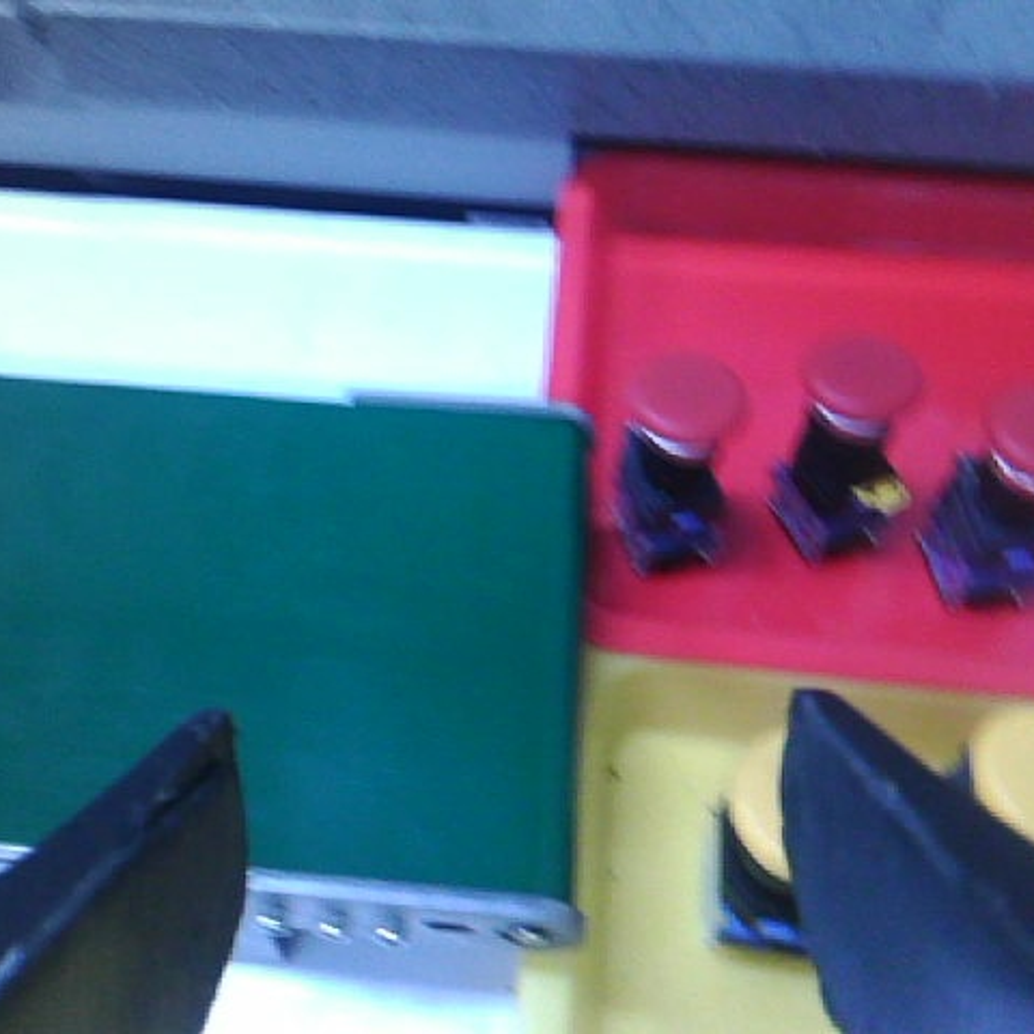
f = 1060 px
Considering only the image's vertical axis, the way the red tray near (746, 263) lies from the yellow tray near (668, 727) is up.
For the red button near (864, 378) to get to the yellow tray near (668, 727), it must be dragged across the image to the left.
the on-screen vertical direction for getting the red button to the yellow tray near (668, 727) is down
